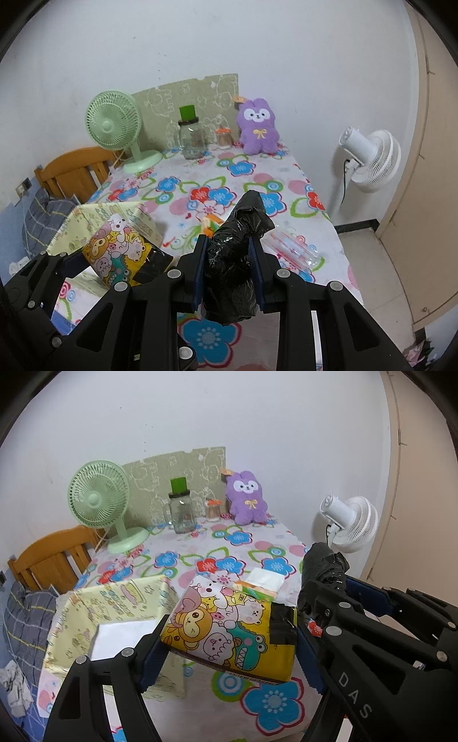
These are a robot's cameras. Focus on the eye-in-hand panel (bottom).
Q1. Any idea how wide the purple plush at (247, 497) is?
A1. 0.127 m

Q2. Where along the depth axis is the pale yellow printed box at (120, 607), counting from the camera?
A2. 0.258 m

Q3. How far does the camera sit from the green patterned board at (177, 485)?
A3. 0.493 m

